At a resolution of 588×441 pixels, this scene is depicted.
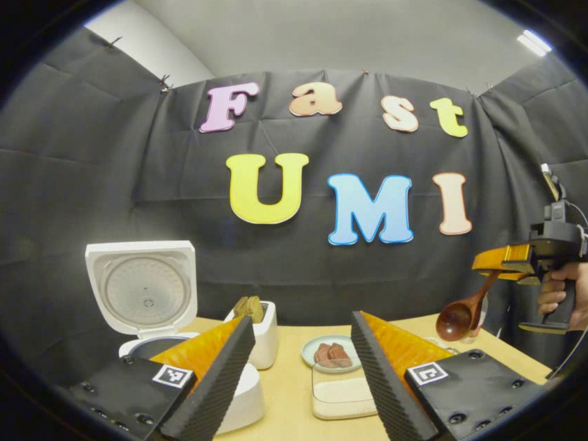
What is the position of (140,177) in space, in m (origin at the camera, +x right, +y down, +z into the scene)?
(-0.816, -0.258, 0.960)

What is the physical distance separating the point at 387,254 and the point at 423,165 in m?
0.474

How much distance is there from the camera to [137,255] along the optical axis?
0.361 metres

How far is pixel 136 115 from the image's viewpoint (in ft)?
2.766

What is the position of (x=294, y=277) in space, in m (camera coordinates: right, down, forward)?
(-0.001, 0.263, 0.879)

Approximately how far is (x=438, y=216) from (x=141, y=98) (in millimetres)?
1658

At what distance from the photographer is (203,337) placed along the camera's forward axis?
105 mm

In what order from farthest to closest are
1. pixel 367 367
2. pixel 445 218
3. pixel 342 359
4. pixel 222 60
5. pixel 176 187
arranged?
pixel 222 60 > pixel 176 187 > pixel 445 218 > pixel 342 359 > pixel 367 367

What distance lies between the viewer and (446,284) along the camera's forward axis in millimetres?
783

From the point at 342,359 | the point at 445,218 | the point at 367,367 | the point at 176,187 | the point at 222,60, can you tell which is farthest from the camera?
the point at 222,60

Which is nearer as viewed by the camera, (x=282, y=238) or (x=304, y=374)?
(x=304, y=374)

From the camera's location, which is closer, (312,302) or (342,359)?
(342,359)

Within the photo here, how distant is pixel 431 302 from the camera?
79.0cm

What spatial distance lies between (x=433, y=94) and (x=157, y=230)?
1.645 metres

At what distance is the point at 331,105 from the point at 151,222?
1082 millimetres

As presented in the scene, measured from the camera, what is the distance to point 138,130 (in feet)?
2.905

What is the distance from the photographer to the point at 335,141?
0.897 m

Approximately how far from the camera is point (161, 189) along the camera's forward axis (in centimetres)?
93.8

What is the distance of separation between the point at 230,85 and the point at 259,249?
101.0cm

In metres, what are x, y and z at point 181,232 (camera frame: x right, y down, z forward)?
(-0.514, 0.062, 0.919)

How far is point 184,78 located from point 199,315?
254.7cm

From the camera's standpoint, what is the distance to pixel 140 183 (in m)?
0.947
